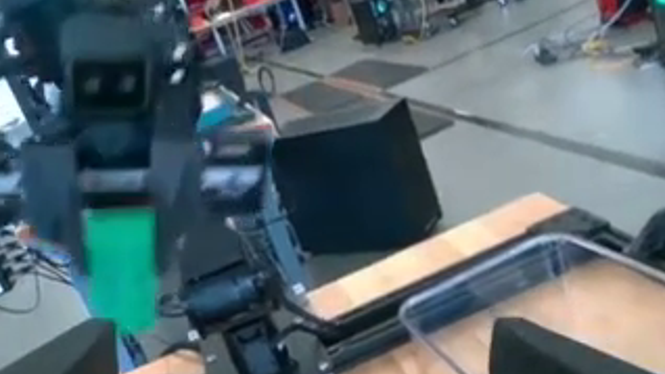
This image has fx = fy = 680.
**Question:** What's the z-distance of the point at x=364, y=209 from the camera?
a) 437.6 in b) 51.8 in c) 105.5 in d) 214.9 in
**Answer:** c

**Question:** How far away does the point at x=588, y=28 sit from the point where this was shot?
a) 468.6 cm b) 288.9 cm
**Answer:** a

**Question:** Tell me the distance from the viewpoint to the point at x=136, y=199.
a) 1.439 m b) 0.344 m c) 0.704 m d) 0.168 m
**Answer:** b

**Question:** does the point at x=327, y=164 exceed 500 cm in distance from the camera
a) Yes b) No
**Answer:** b

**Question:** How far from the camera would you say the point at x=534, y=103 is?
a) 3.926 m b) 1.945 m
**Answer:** a

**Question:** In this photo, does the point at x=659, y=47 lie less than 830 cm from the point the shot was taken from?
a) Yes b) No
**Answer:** a

